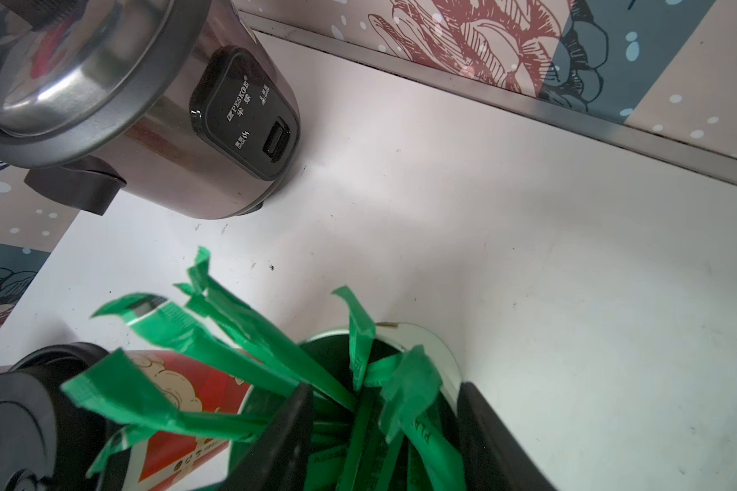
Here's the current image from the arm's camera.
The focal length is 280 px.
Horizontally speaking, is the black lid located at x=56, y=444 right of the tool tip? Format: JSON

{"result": false}

